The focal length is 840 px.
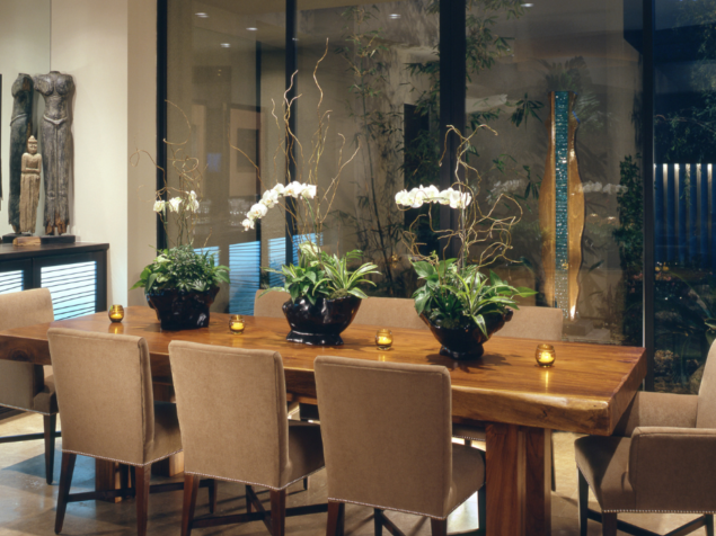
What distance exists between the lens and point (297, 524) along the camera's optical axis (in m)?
3.59

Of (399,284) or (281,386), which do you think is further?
(399,284)

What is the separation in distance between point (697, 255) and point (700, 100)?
0.86 m

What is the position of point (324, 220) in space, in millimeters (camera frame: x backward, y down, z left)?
(-5658, -320, 229)

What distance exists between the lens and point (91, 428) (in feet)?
10.8

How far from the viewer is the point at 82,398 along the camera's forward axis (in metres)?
3.26

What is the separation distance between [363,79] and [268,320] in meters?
2.07

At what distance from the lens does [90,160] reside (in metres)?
6.06

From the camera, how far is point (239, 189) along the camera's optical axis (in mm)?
5981

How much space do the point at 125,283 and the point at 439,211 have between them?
2311mm

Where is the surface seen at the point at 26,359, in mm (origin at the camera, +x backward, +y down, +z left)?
(-3632, 403, 1456)

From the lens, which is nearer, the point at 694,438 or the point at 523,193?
the point at 694,438

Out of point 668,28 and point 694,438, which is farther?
point 668,28

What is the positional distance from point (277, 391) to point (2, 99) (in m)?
4.02

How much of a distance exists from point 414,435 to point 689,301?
278cm

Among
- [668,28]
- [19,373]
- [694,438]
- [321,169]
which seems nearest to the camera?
[694,438]

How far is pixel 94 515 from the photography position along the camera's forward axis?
364cm

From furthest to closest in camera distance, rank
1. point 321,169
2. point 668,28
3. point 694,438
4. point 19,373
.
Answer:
point 321,169 > point 668,28 > point 19,373 > point 694,438

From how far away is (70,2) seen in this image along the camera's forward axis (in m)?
6.06

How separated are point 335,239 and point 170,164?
1.49 meters

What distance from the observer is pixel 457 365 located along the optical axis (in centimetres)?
318

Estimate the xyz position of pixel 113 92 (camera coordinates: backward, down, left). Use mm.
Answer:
(-5974, -1247, 1743)

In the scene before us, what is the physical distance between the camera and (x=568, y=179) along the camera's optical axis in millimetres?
5075
